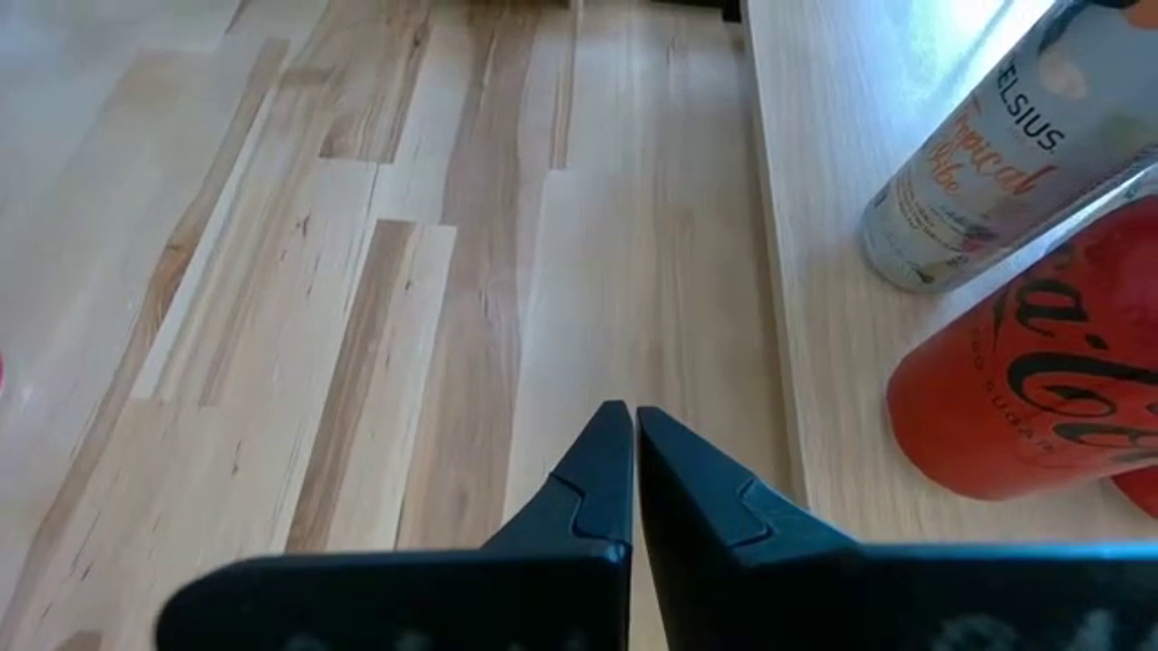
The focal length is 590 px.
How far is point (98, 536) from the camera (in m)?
0.238
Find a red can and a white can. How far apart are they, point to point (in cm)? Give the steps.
Red can: pixel (1023, 395), depth ≈ 17.3 cm
White can: pixel (1046, 136), depth ≈ 18.6 cm
Difference across the image ≈ 8.3 cm
Depth difference = 18.6 - 17.3 = 1.3 cm
Total distance = √(difference across the image² + depth difference²) = √(8.3² + 1.3²) = 8.4 cm
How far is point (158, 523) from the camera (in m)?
0.242
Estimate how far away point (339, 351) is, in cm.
28.5
